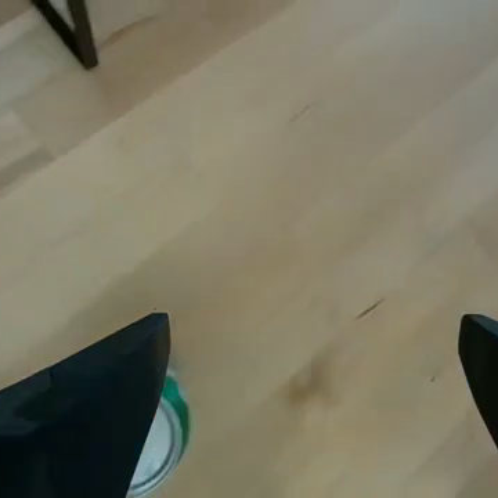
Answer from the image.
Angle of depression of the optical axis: 77°
